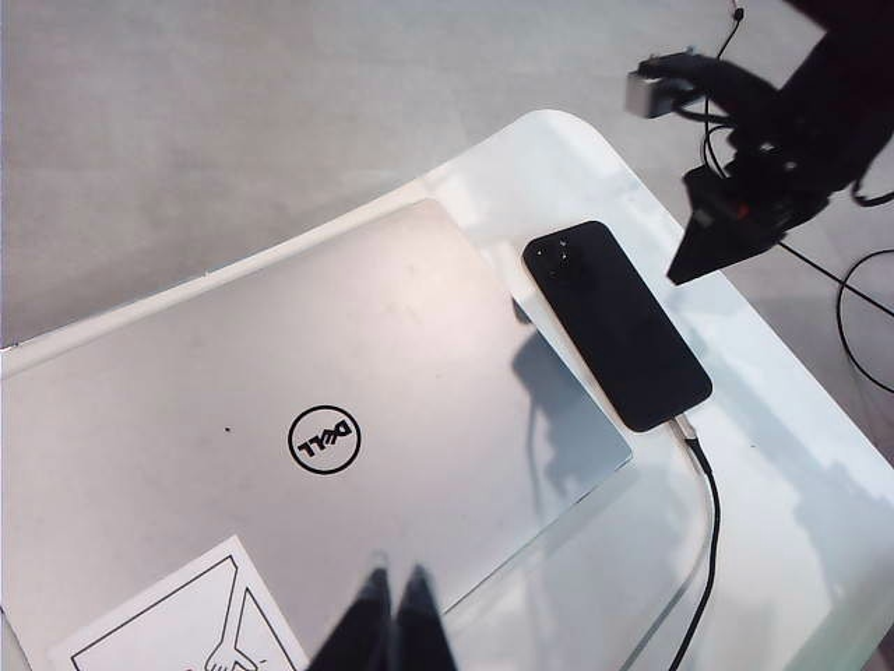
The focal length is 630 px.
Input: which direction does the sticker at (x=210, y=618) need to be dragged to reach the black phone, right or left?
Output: right
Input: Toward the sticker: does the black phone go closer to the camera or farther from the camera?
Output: closer
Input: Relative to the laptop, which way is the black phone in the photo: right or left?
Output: right
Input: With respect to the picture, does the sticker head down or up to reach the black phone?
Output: up
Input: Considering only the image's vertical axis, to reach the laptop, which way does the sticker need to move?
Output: up
